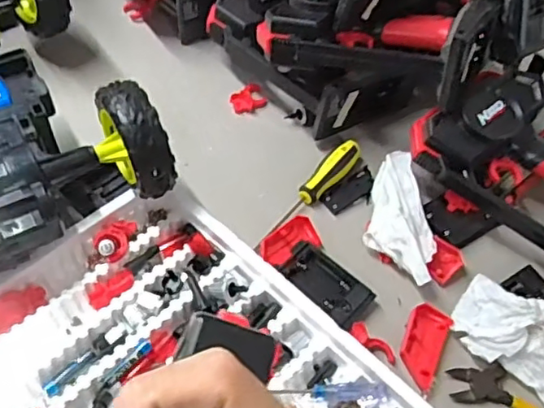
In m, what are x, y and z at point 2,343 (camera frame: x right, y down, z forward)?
(-0.198, 0.103, 0.448)

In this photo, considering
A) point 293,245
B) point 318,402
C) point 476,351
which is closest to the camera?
point 318,402

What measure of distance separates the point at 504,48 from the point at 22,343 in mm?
493

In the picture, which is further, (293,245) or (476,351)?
(293,245)

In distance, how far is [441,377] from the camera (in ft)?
1.554

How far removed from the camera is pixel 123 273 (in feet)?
1.578

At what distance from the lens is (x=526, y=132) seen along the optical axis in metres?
0.551

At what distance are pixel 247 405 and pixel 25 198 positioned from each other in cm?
31.1

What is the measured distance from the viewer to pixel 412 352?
488 millimetres

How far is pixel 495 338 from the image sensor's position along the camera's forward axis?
0.476 meters

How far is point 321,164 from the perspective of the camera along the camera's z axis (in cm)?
57.7

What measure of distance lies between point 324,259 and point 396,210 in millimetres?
77

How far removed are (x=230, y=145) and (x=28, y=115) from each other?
19.6cm

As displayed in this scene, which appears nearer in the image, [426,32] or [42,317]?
[42,317]

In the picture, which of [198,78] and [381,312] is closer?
[381,312]

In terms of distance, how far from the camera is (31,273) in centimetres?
47.2

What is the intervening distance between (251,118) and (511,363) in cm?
34.0

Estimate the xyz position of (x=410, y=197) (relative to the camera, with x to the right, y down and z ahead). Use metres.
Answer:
(0.125, -0.006, 0.541)

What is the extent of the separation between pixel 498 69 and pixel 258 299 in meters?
0.316

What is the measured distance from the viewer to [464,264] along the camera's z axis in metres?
0.533

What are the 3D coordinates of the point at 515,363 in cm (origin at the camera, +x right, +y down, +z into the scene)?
(19.2, 12.6, 47.4)

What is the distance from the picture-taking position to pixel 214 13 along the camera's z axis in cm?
62.7

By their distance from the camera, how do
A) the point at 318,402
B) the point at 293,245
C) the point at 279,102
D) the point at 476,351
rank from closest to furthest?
the point at 318,402
the point at 476,351
the point at 293,245
the point at 279,102
